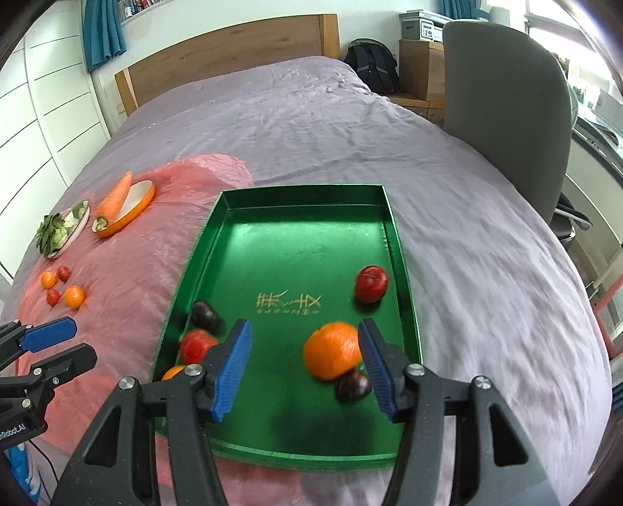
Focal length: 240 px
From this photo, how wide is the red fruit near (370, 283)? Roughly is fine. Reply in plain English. Maybe 28 millimetres.
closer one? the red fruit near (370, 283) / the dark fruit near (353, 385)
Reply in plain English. Looks like the dark fruit.
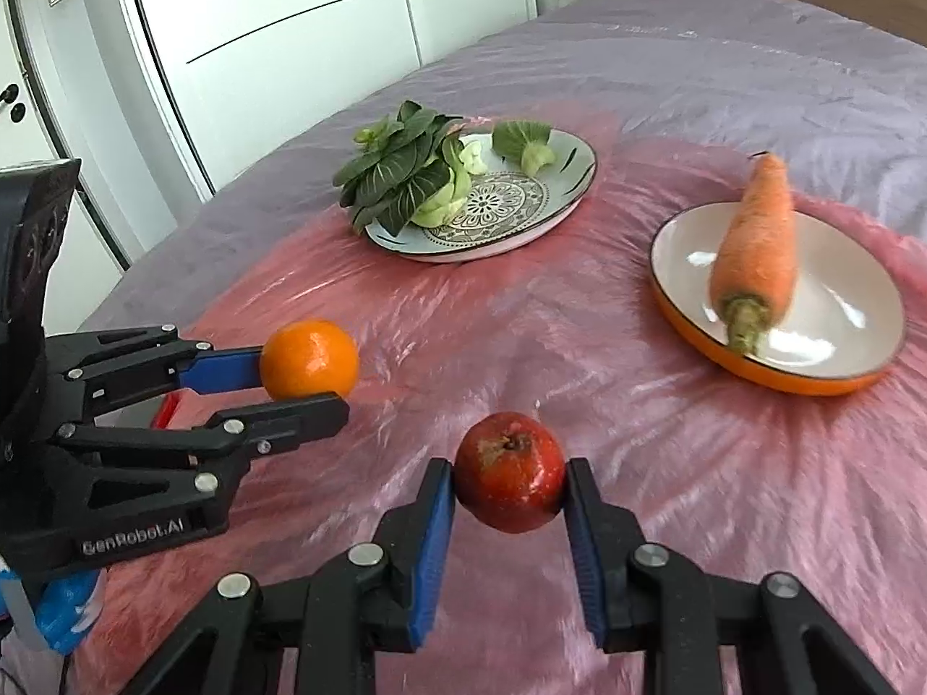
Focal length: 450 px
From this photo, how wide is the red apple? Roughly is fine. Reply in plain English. Maybe 27 millimetres.
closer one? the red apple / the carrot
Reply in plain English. Looks like the red apple.
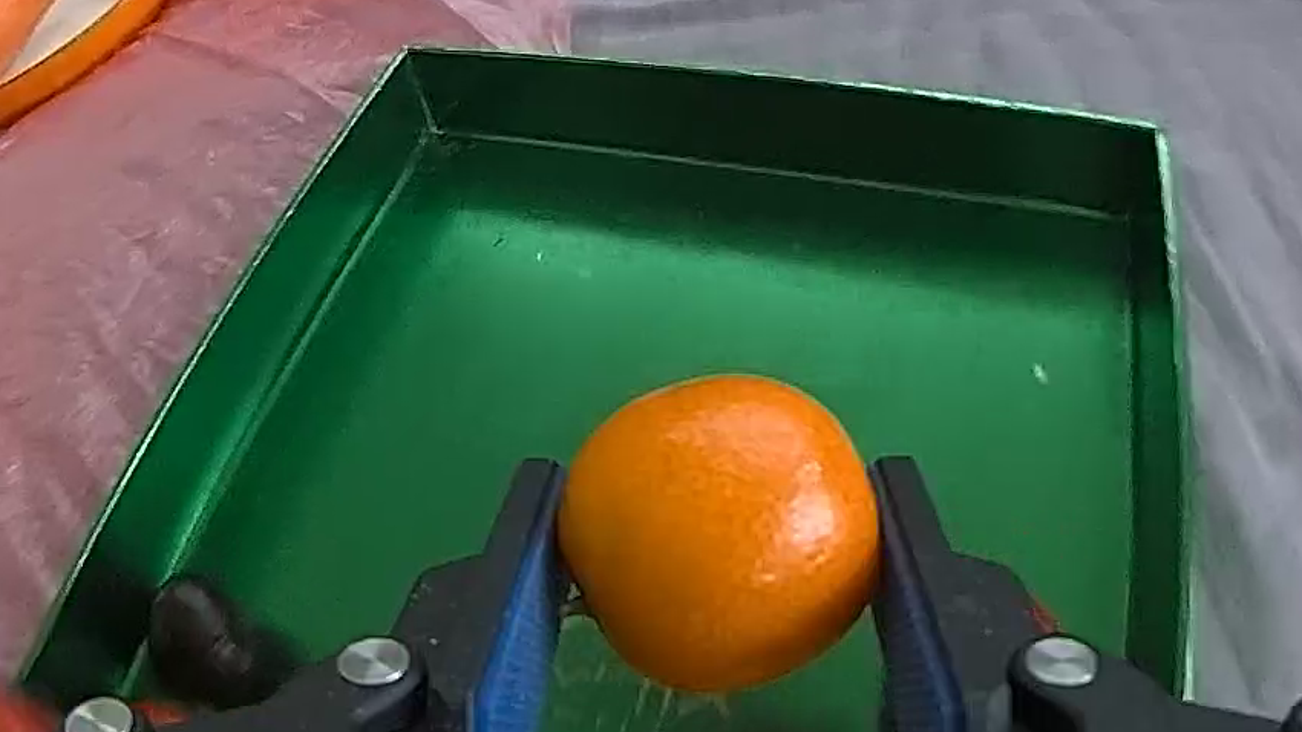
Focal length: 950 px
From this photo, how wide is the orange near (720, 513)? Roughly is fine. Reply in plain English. Maybe 36 millimetres.
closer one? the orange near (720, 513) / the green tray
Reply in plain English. Looks like the orange.
